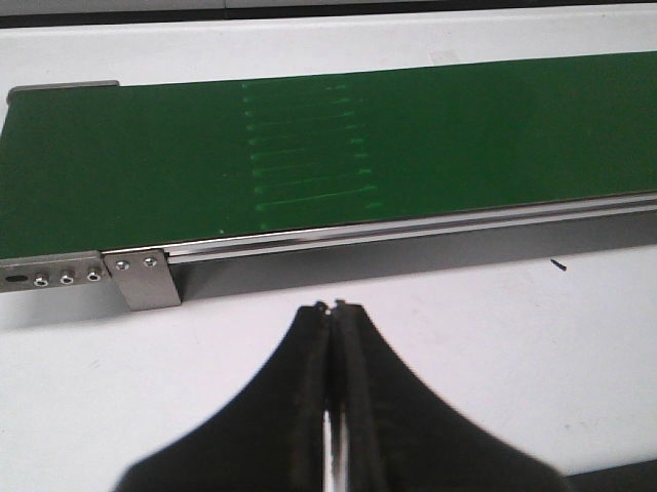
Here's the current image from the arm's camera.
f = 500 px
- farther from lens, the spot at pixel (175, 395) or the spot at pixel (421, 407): the spot at pixel (175, 395)
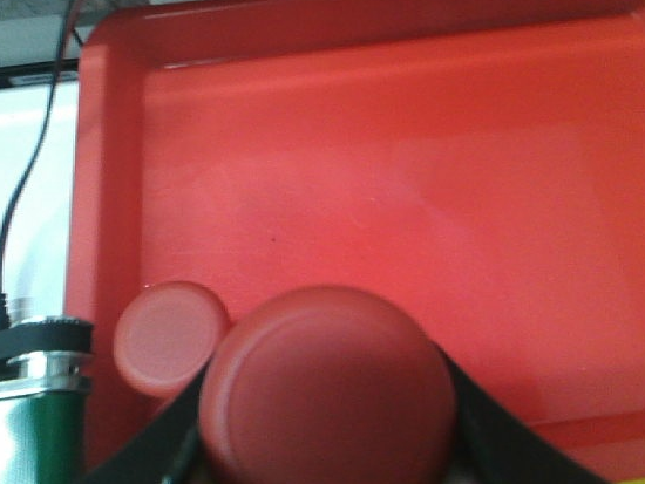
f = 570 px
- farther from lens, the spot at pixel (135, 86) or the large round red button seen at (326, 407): the spot at pixel (135, 86)
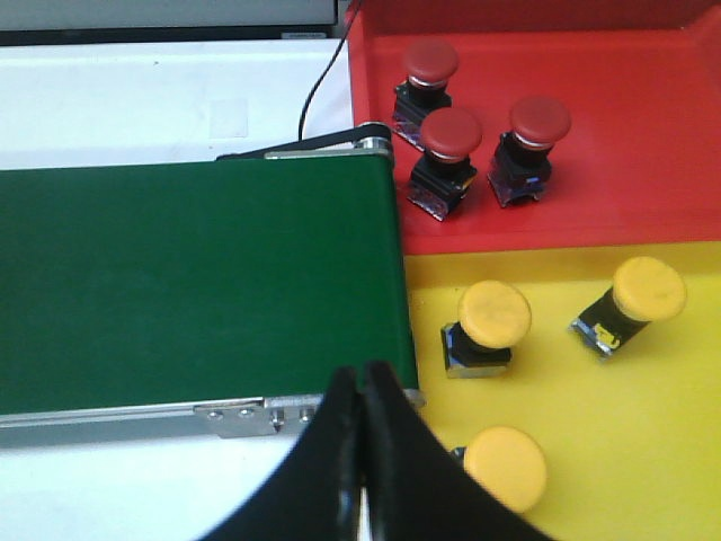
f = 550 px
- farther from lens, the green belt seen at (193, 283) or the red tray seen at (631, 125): the red tray
